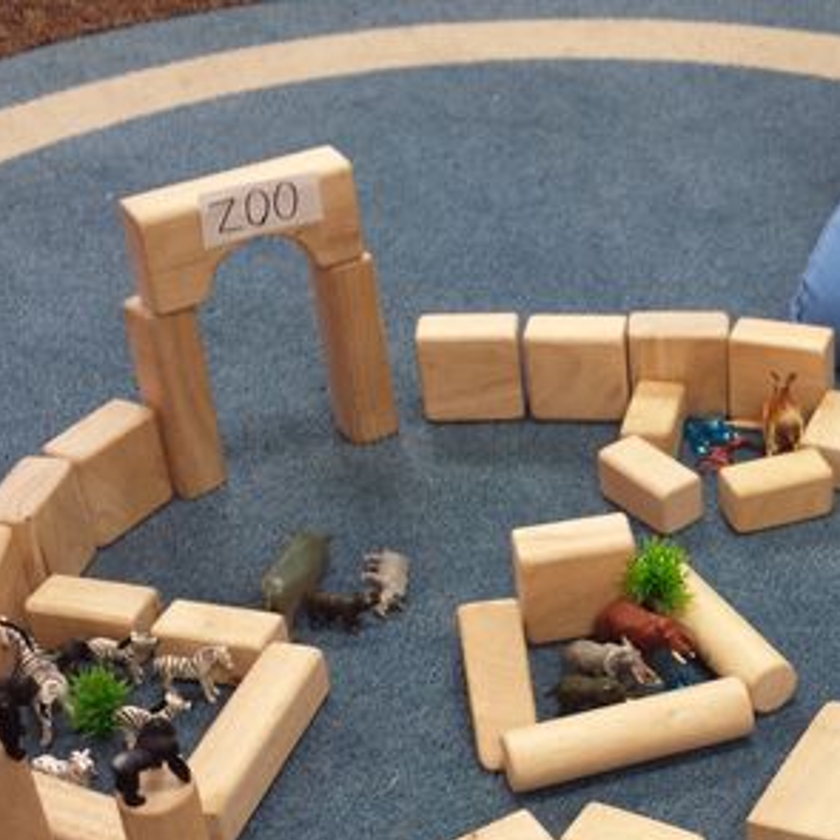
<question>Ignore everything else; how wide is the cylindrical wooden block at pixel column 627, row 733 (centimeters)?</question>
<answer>Approximately 3 centimeters.</answer>
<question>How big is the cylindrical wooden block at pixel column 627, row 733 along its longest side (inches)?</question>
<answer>Approximately 5 inches.</answer>
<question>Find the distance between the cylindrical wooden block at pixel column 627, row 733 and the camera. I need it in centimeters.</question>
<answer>Approximately 135 centimeters.</answer>
